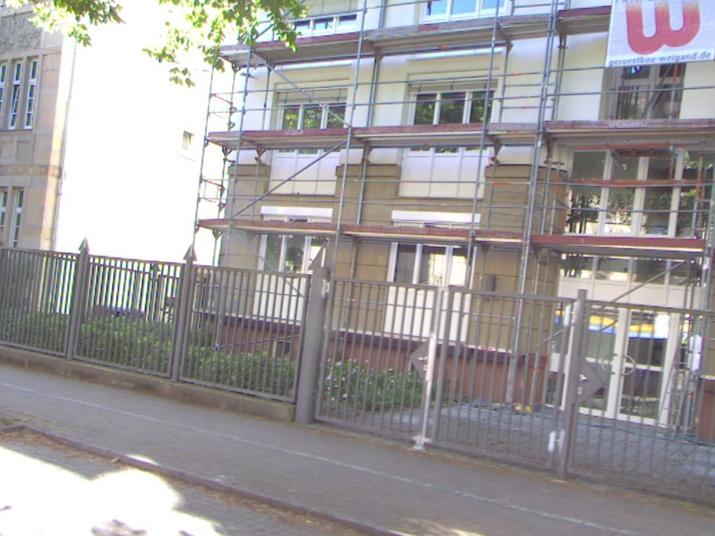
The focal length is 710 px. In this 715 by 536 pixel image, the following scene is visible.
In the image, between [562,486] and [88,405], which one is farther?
[88,405]

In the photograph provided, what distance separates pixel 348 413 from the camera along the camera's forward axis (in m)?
11.1

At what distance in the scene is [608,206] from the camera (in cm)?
1416

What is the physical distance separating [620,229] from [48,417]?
11.5 metres

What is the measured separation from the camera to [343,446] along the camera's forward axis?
27.6ft

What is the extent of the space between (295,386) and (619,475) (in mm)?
4321

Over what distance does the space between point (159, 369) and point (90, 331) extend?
1.62 m

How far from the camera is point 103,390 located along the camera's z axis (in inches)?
443

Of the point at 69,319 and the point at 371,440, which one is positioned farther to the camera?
the point at 69,319

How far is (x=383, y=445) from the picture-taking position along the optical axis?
8.72m

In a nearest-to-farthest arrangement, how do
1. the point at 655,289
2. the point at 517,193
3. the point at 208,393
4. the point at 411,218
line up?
1. the point at 208,393
2. the point at 655,289
3. the point at 517,193
4. the point at 411,218

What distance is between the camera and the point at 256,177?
1801 cm

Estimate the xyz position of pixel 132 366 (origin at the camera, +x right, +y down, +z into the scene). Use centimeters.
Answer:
(-365, 157, 1185)

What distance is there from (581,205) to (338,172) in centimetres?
556

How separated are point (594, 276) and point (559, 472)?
7.04m

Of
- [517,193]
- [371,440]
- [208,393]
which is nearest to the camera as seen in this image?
[371,440]

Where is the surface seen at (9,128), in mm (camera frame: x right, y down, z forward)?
(-11245, -4290, 24550)

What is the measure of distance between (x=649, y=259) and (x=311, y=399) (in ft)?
24.4

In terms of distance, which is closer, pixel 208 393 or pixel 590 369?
pixel 590 369

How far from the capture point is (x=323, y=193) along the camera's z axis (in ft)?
57.3

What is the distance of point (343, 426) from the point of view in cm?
925

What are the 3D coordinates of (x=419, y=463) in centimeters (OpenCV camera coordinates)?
(72, 213, 792)

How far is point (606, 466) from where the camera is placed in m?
8.66
